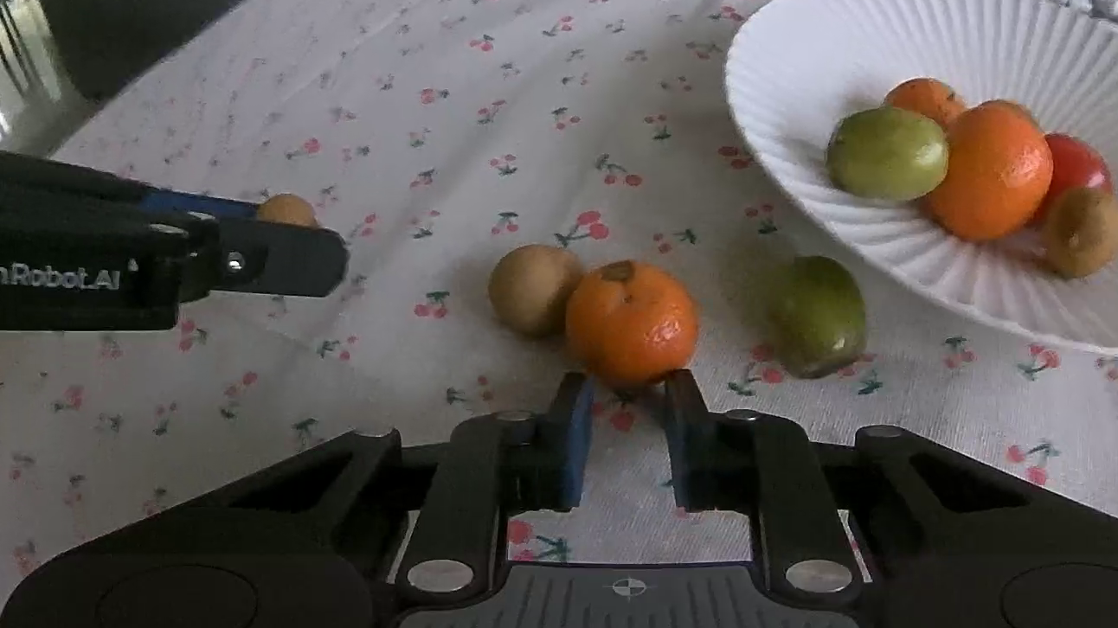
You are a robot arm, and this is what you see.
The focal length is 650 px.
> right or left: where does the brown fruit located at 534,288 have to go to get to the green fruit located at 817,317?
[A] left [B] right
[B]
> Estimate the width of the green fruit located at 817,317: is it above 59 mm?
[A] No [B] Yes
[A]
